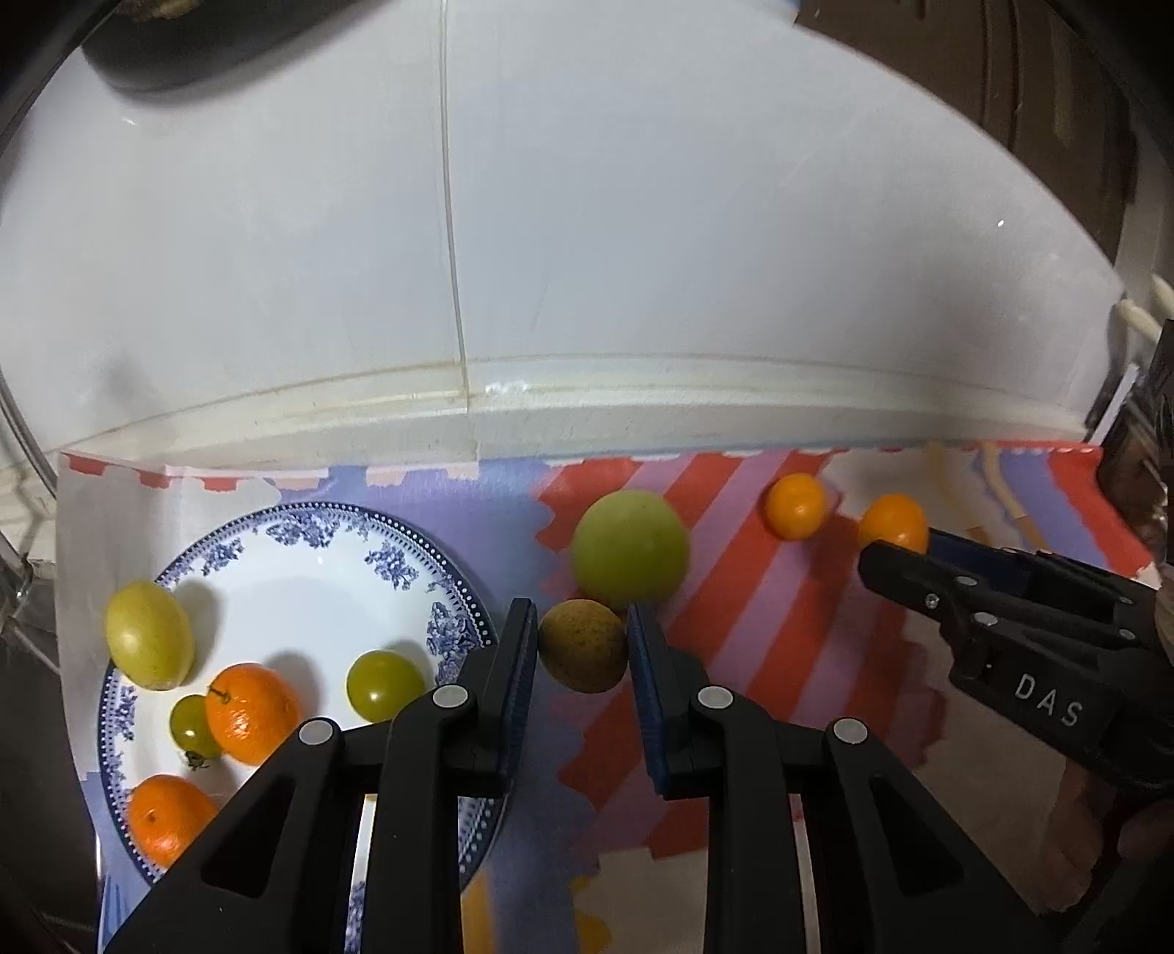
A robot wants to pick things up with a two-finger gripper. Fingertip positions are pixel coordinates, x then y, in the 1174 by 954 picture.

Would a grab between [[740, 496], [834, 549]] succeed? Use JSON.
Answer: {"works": true}

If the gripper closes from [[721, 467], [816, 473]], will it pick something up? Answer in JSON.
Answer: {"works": false, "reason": "misses"}

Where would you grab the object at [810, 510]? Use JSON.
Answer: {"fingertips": [[746, 495], [831, 546]]}

